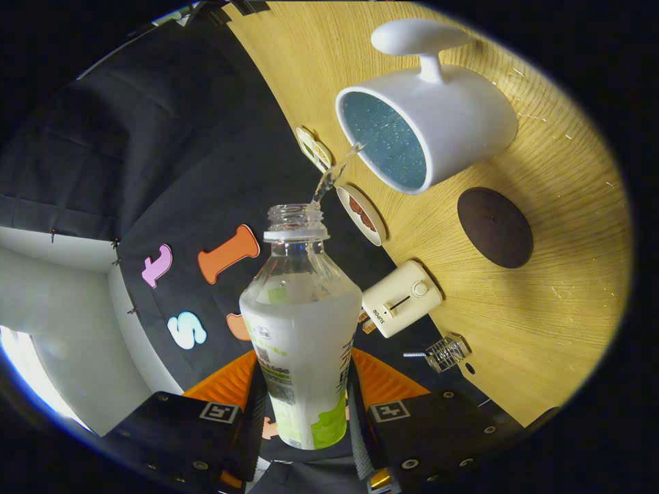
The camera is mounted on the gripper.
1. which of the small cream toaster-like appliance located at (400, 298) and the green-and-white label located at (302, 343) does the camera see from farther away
small cream toaster-like appliance
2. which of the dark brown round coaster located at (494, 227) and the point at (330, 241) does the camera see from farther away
point at (330, 241)
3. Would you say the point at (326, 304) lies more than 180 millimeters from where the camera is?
no
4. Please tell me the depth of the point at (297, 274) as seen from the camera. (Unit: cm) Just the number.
9.5
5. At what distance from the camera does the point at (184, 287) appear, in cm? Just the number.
78.6
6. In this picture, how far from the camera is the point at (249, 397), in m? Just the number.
0.076
